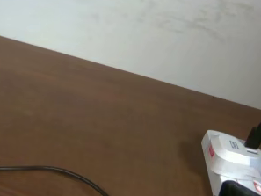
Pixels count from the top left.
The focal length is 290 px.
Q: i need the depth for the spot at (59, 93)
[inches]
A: 18.7 in
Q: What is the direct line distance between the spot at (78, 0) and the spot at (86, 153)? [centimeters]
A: 34.6 cm
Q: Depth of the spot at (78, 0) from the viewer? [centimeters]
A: 57.5 cm
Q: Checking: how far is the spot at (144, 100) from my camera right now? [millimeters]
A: 545 mm
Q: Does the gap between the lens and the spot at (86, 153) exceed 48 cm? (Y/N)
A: N
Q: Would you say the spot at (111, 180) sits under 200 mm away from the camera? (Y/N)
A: N
